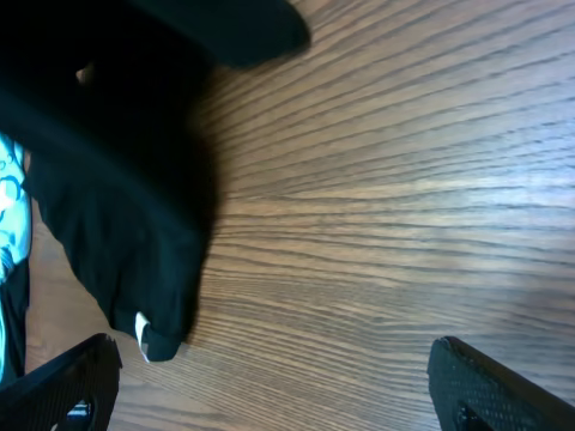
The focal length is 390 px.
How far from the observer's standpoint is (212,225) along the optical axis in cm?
29.7

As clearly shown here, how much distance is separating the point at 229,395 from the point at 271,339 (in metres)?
0.07

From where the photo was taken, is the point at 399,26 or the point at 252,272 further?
the point at 252,272

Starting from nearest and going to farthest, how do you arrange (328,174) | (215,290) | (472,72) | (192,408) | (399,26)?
(472,72)
(399,26)
(328,174)
(215,290)
(192,408)

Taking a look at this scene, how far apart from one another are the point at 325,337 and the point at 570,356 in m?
0.12

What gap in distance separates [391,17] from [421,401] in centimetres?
20.2

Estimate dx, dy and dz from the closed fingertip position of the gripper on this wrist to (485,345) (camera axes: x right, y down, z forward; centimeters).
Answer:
(9.6, 2.6, 8.9)

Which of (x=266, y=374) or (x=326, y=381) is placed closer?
(x=326, y=381)

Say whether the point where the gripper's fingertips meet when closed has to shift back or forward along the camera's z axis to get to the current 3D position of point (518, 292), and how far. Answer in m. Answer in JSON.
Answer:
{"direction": "forward", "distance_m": 0.080}

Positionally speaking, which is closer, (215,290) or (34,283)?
(215,290)

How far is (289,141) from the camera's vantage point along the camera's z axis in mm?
249

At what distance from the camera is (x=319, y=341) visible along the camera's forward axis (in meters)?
0.24

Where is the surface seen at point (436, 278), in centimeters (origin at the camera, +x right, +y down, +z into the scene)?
(7.4, 3.1, 19.6)

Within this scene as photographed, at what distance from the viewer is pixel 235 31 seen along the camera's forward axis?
23.1cm

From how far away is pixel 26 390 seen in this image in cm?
6.2

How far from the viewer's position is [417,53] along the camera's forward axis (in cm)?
19.8

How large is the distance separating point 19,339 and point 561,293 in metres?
0.66

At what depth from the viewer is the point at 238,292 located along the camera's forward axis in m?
0.28

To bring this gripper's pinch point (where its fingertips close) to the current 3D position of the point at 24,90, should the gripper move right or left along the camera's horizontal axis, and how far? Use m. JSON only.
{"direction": "left", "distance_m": 0.130}

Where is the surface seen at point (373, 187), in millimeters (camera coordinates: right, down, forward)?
(47, -15, 216)

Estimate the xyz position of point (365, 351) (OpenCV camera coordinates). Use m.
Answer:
(0.044, 0.077, 0.221)

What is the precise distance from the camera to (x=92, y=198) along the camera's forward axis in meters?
0.39

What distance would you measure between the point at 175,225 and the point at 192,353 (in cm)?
11.3

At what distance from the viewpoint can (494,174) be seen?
7.06 inches

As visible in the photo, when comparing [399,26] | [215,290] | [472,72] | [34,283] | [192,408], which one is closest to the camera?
[472,72]

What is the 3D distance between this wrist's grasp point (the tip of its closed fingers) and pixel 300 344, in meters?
0.16

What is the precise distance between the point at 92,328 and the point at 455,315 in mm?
386
